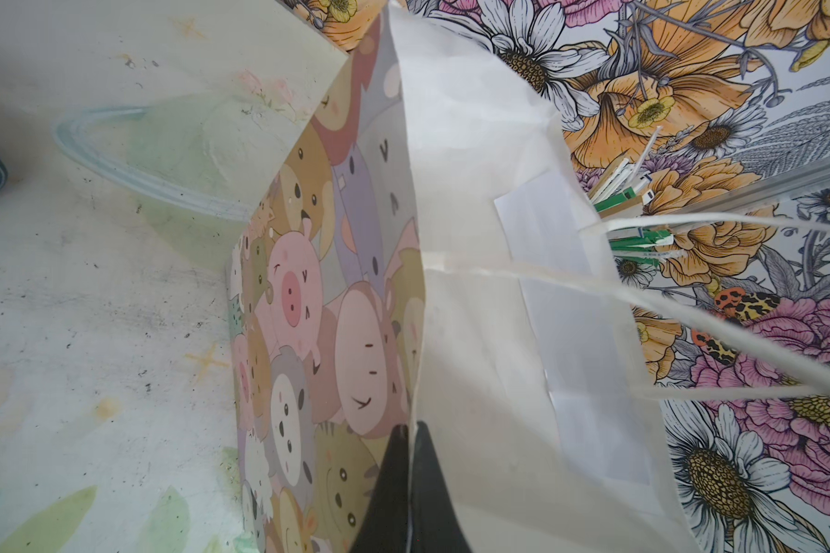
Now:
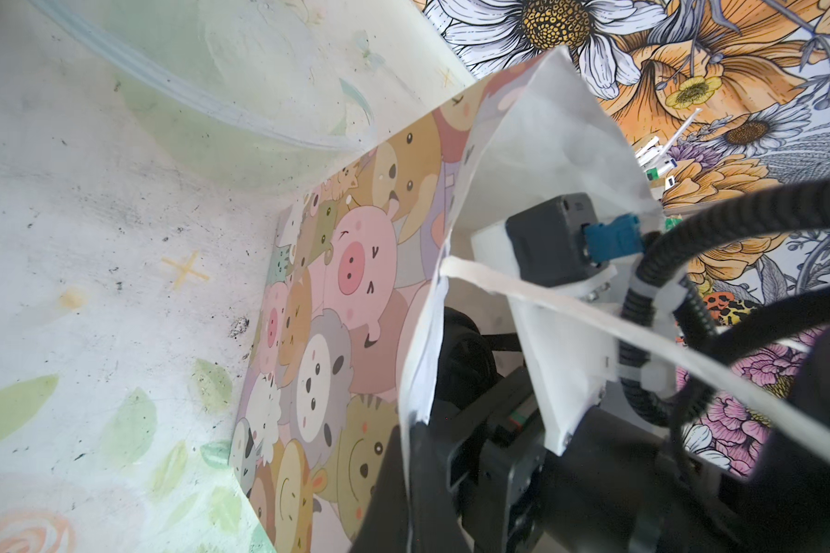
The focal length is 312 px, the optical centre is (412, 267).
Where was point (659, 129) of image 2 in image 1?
[630, 148]
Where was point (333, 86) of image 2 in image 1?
hidden
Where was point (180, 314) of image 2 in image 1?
[205, 405]
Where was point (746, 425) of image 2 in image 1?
[794, 424]
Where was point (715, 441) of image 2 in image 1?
[767, 447]
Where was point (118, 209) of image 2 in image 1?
[144, 316]
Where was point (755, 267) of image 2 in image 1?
[758, 258]
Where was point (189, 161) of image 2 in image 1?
[204, 260]
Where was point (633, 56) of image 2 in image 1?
[589, 92]
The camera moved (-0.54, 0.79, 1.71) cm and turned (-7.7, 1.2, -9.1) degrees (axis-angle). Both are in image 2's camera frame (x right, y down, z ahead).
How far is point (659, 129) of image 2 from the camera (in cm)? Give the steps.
Match in image 1: (630, 148)
Lens distortion: small
Corrected for the turn = (630, 148) rotated by (7.7, -1.2, 9.1) degrees = (652, 138)
Parallax in y = 138 - 129 = 9 px, too small to triangulate
Depth ~ 56.7 cm
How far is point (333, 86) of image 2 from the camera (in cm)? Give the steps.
Match in image 1: hidden, so can't triangulate
Depth ~ 33.5 cm
